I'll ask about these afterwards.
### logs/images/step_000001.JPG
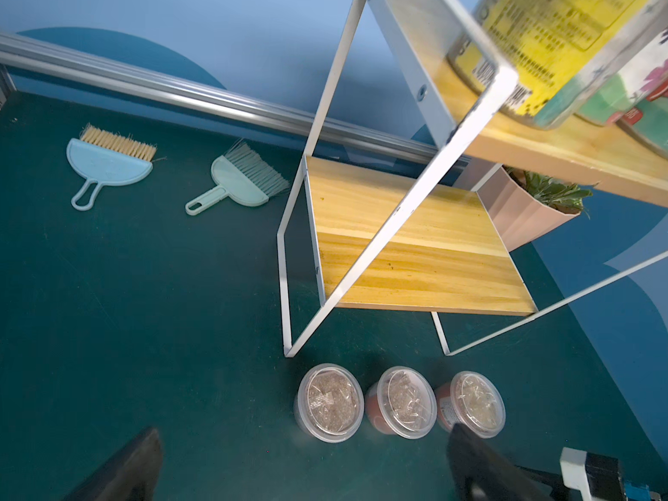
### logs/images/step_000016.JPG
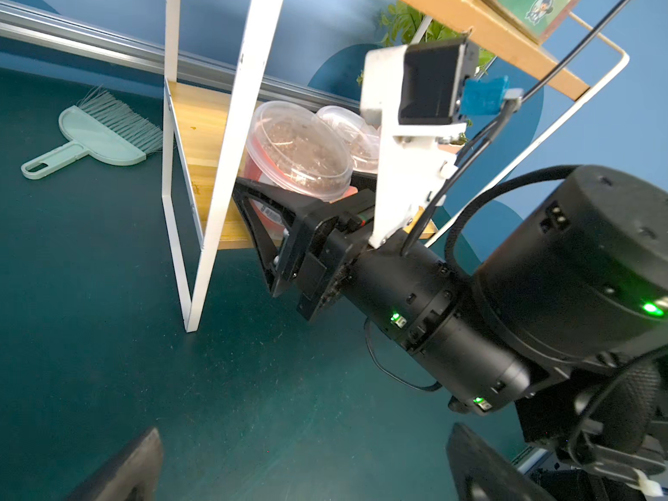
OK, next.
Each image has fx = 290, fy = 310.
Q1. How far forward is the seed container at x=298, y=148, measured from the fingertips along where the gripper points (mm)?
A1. 139 mm.

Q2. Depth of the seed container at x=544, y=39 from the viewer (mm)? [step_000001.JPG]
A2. 133 mm.

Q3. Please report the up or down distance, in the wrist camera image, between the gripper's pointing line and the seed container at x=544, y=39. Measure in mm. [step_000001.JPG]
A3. 115 mm up.

